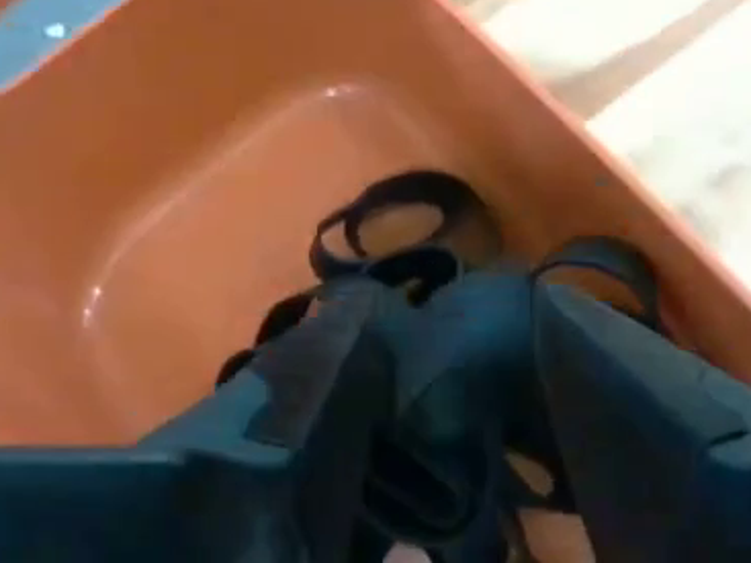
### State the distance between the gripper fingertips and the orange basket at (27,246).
Distance is 0.172 metres.

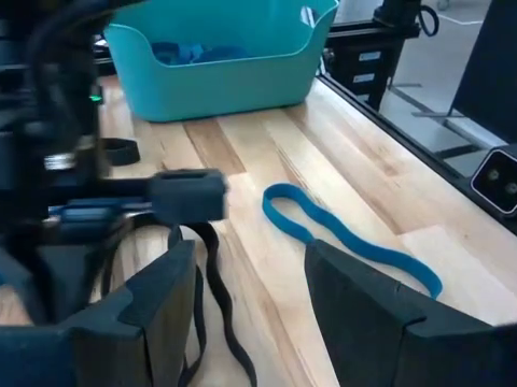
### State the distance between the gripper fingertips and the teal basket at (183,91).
Distance is 0.330 metres.

